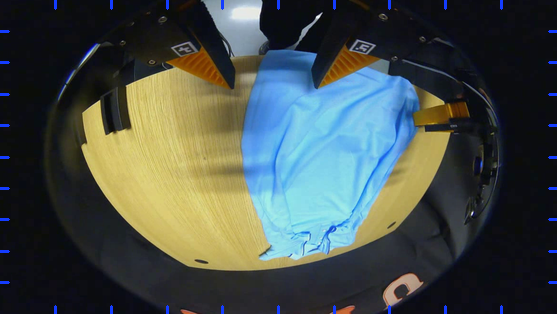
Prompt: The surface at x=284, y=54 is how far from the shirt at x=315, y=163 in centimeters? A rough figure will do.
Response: Straight line: 17 cm.

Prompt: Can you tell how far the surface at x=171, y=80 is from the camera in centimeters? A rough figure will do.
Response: The depth is 12 cm.

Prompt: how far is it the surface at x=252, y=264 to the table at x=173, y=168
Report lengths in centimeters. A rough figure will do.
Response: Roughly 50 cm in a straight line.

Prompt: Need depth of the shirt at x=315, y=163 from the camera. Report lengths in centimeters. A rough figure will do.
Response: 21 cm.

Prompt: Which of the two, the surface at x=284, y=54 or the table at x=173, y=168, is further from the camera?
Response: Looks like the table at x=173, y=168.

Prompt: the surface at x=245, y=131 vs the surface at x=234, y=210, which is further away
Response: That's the surface at x=234, y=210.

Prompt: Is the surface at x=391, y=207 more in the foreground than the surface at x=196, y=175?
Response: no

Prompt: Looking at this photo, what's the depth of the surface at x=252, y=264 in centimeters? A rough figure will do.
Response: I'd say 42 cm.

